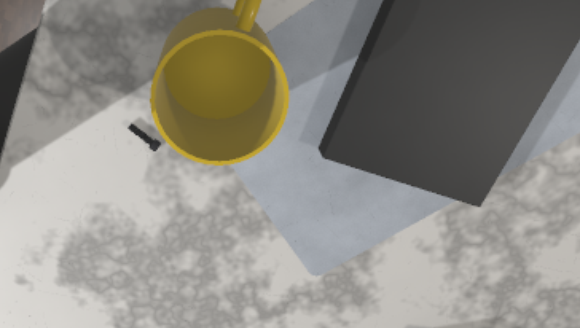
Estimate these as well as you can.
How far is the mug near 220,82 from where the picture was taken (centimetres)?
46.4
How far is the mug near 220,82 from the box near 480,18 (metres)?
0.188
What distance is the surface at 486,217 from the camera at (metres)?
0.544
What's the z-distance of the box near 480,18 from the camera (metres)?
0.453
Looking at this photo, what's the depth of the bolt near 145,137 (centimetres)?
47.0
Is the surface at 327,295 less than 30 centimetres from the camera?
No
